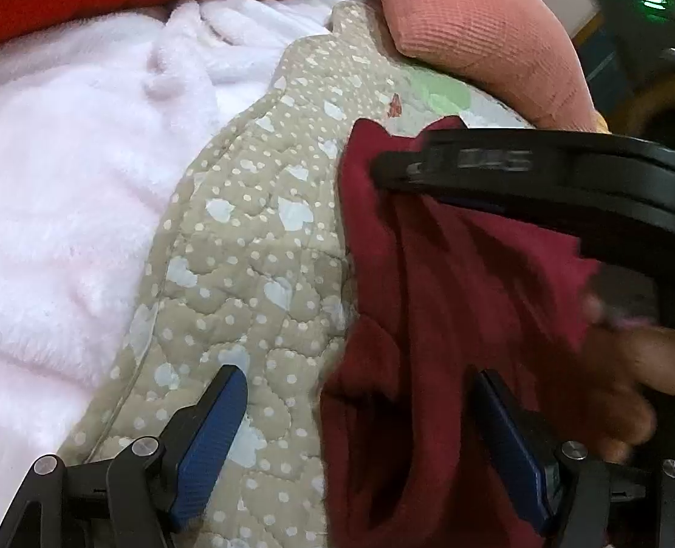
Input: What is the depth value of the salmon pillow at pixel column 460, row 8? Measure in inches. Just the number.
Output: 11.4
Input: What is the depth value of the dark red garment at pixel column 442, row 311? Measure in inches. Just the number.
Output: 5.1
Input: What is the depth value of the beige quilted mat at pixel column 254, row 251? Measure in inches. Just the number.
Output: 5.4
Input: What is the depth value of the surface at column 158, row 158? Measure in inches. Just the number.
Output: 5.6
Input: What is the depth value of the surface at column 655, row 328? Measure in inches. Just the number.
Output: 3.4
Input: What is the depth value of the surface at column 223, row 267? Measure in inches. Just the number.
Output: 5.0
